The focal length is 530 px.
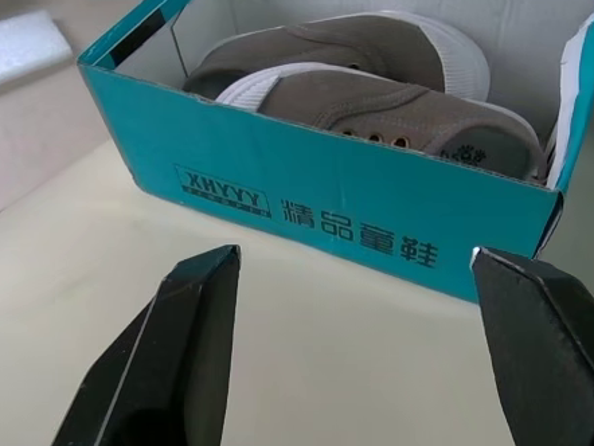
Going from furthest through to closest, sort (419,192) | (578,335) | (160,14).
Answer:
(160,14), (419,192), (578,335)

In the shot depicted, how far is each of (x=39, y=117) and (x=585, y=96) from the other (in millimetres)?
341

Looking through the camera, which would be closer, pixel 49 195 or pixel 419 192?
pixel 419 192

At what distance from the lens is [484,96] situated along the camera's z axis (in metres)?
0.262

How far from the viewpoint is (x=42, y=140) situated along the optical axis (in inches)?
14.15

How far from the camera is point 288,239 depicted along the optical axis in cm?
27.3

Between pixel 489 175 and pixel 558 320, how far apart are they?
121 millimetres

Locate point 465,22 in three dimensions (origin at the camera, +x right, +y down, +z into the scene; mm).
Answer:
(91, -109, 283)

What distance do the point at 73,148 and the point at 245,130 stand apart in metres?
0.178

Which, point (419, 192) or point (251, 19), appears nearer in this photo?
point (419, 192)

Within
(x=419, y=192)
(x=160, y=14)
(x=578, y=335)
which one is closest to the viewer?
(x=578, y=335)

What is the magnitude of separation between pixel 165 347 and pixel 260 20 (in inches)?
12.29

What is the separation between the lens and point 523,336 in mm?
77

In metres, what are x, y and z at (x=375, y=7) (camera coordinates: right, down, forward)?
(0.046, -0.124, 0.304)

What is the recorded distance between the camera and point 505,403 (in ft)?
0.272

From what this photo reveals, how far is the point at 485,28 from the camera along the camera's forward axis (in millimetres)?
280

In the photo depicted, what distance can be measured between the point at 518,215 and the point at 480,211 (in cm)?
1.4

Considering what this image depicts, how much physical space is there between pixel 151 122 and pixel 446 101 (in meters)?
0.137

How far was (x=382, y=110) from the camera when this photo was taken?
245mm

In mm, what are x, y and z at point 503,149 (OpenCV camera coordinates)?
(93, -33, 235)

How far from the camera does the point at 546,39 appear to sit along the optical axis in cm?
26.8

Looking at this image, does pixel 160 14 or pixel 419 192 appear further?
pixel 160 14

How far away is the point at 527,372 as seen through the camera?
0.246ft
